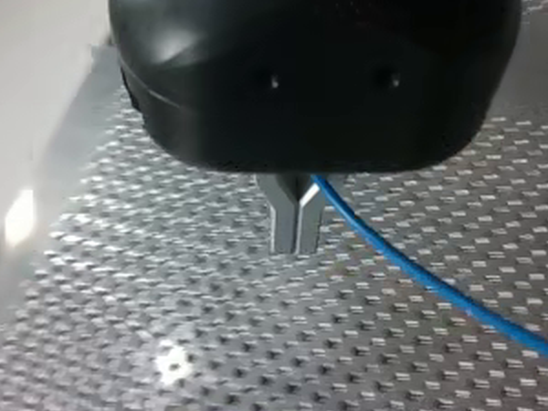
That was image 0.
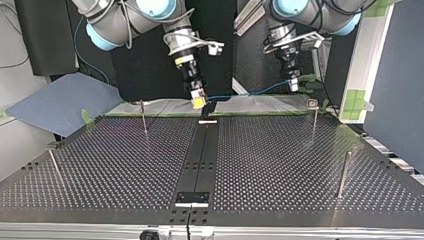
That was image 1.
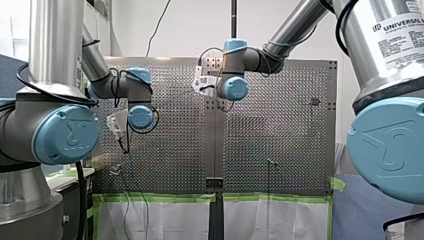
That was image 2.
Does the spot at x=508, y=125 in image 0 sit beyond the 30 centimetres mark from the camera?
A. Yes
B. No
A. Yes

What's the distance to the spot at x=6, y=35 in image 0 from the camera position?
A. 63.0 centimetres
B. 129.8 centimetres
A. 63.0 centimetres

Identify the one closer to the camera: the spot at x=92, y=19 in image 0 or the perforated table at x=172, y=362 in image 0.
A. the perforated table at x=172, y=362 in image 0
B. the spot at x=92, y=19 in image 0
A. the perforated table at x=172, y=362 in image 0

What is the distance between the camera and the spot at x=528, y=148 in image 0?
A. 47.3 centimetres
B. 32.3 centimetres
A. 47.3 centimetres

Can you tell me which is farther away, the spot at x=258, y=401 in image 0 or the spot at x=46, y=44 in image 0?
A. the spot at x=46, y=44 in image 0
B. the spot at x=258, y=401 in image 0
A. the spot at x=46, y=44 in image 0

